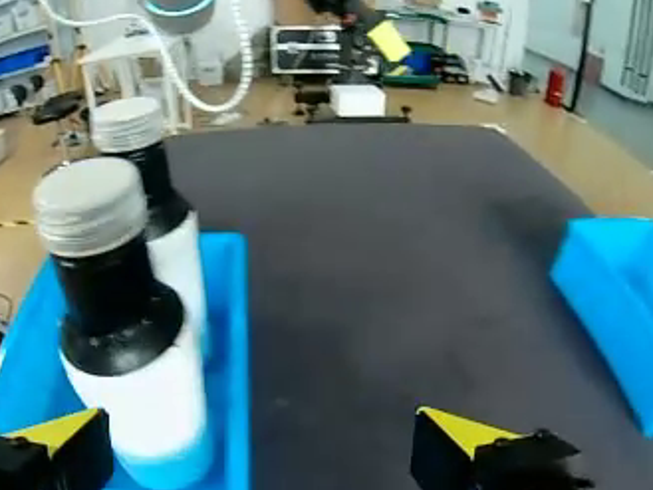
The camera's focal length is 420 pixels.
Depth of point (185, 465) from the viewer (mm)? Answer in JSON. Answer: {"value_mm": 208}
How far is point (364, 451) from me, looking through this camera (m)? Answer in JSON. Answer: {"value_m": 0.262}
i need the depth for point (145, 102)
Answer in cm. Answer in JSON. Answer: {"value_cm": 20.3}
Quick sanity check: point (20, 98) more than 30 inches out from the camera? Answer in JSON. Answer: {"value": true}
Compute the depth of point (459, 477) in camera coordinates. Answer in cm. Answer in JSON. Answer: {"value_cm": 7.9}
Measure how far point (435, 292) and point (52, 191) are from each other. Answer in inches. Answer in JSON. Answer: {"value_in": 13.7}
